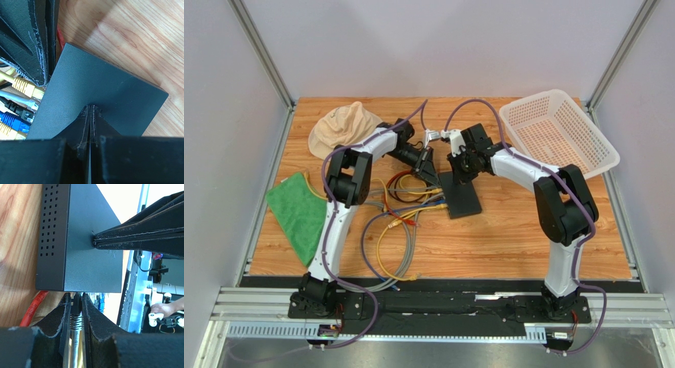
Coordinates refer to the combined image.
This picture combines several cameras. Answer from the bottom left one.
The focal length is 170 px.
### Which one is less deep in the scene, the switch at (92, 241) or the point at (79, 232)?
the point at (79, 232)

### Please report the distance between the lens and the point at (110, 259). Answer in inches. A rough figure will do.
around 8 in

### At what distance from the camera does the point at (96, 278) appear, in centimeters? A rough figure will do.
around 16 cm

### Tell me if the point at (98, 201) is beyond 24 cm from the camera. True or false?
false

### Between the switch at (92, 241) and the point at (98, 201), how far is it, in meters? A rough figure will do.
around 0.04 m

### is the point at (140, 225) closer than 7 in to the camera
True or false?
true

